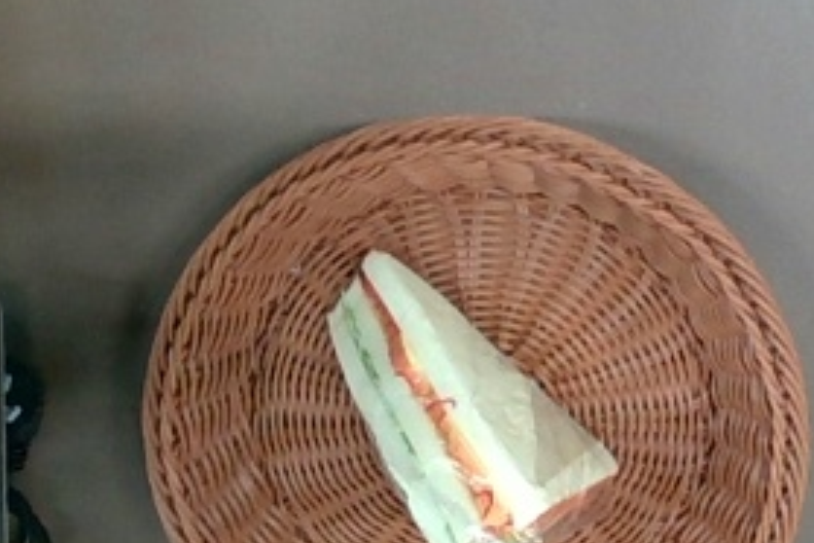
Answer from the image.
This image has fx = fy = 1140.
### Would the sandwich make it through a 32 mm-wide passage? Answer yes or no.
no

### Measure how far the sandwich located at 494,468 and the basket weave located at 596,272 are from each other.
121 mm

